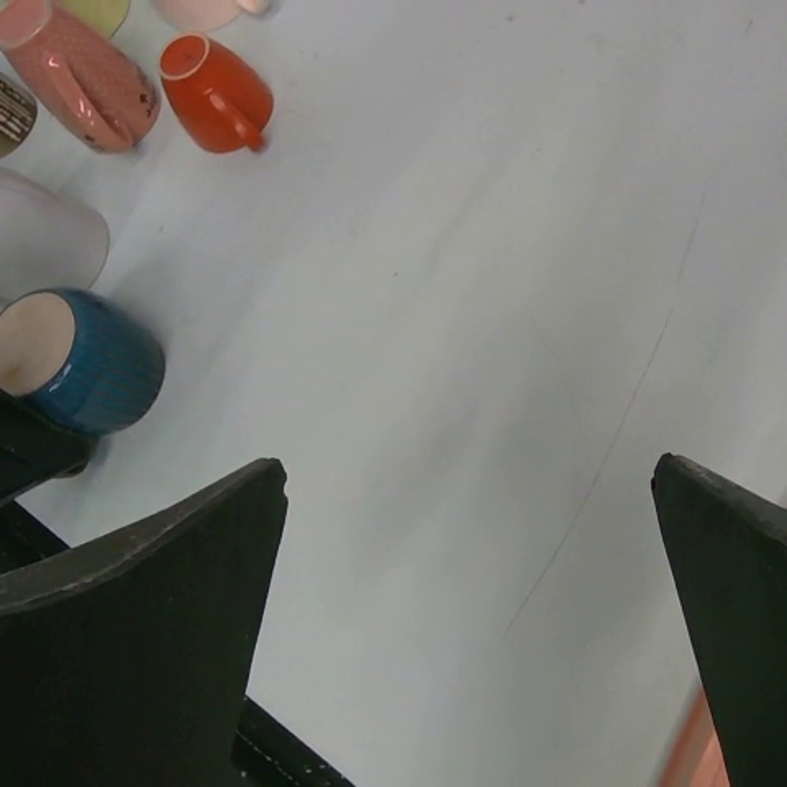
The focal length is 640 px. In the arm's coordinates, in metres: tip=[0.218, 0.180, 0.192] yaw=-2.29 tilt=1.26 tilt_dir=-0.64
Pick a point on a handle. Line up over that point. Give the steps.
Handle: at (110, 138)
Spot straight below the gripper: (562, 558)
Error right in the image ≈ -0.293 m
Error up in the image ≈ 0.288 m
Image right, in the arm's axes = (cos(yaw), sin(yaw)) = (cos(-2.29), sin(-2.29)) = (-0.659, -0.752)
Image up, in the arm's axes = (-sin(yaw), cos(yaw)) = (0.752, -0.659)
Move = error right · image right + error up · image up = -0.293 · (-0.659, -0.752) + 0.288 · (0.752, -0.659) = (0.410, 0.031) m
New position = tip + move = (0.218, 0.180) + (0.410, 0.031) = (0.628, 0.211) m
Distance to move = √(0.410² + 0.031²) = 0.411 m
Lined up before moving (within 0.02 m)? 0.411 ≥ 0.02, so no
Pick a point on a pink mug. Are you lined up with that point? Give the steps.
Pink mug: at (89, 82)
Spot straight below the gripper: (562, 558)
Error right in the image ≈ -0.287 m
Error up in the image ≈ 0.306 m
Image right, in the arm's axes = (cos(yaw), sin(yaw)) = (cos(-2.29), sin(-2.29)) = (-0.659, -0.752)
Image up, in the arm's axes = (-sin(yaw), cos(yaw)) = (0.752, -0.659)
Move = error right · image right + error up · image up = -0.287 · (-0.659, -0.752) + 0.306 · (0.752, -0.659) = (0.419, 0.014) m
New position = tip + move = (0.218, 0.180) + (0.419, 0.014) = (0.637, 0.194) m
Distance to move = √(0.419² + 0.014²) = 0.419 m
Lined up (within 0.02 m)? 0.419 ≥ 0.02, so no
